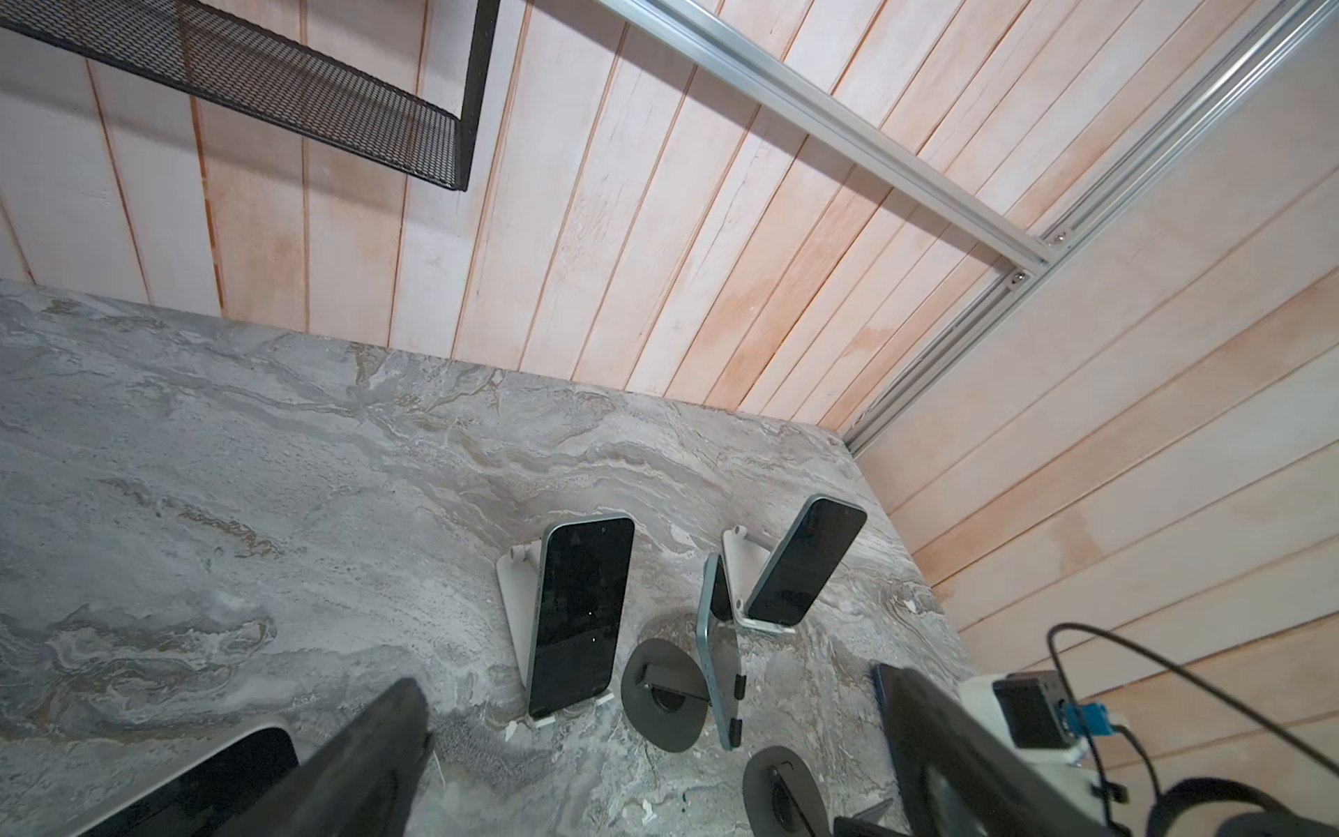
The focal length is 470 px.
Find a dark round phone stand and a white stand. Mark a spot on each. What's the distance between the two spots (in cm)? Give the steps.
Dark round phone stand: pixel (662, 675), depth ~ 41.1 cm
White stand: pixel (746, 553), depth ~ 55.4 cm
Difference in the image plane ~ 12.0 cm
Depth difference = 55.4 - 41.1 = 14.3 cm
Distance = sqrt(difference in the image plane**2 + depth difference**2) = sqrt(12.0**2 + 14.3**2) = 18.7 cm
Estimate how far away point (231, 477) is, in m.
0.367
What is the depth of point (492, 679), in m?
0.361
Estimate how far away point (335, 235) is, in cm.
42.9
